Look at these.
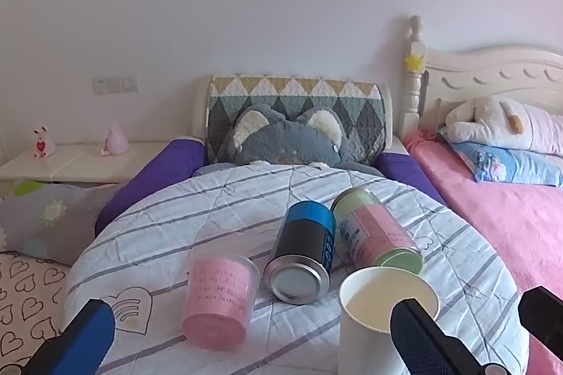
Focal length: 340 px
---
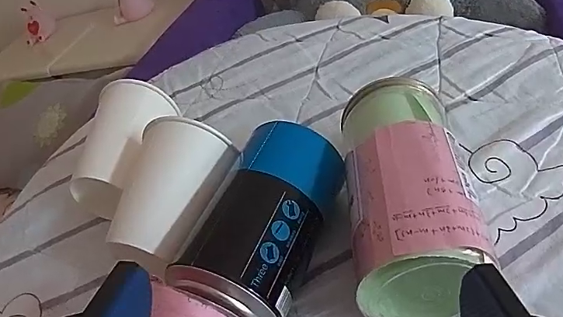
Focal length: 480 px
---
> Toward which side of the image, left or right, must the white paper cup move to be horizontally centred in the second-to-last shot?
left
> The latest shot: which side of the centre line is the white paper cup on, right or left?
left
